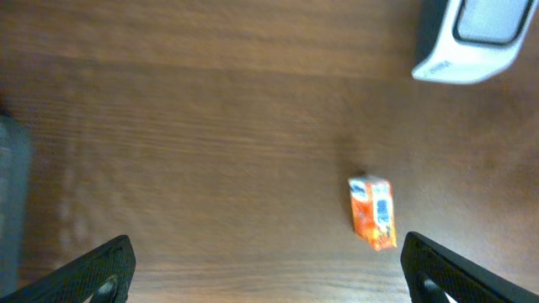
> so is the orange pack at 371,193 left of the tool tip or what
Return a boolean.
False
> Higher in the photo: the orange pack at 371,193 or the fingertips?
The orange pack at 371,193
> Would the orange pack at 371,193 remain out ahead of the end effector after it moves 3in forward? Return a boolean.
True
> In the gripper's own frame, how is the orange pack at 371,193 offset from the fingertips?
Right 4.3in, down 3.8in, forward 6.8in
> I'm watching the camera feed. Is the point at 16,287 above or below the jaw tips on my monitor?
Below
